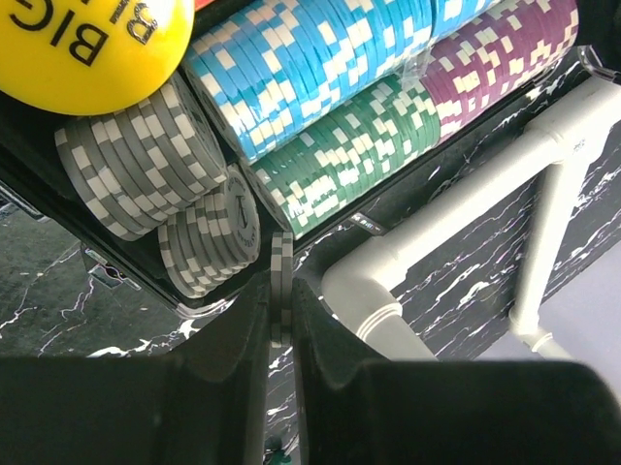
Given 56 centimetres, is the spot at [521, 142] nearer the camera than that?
Yes

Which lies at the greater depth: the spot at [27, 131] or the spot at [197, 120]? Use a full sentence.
Between the spot at [27, 131] and the spot at [197, 120], the one lying at greater depth is the spot at [197, 120].

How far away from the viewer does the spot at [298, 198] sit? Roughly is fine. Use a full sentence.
From the viewpoint of this photo, the spot at [298, 198] is 14 centimetres away.

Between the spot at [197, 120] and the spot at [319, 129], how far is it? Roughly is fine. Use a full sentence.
The segment joining the spot at [319, 129] and the spot at [197, 120] has a length of 4 centimetres.

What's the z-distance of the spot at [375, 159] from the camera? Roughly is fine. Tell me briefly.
The spot at [375, 159] is at a depth of 15 centimetres.

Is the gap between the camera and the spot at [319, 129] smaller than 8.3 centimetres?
No

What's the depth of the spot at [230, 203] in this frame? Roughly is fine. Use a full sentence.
The range from the camera to the spot at [230, 203] is 15 centimetres.

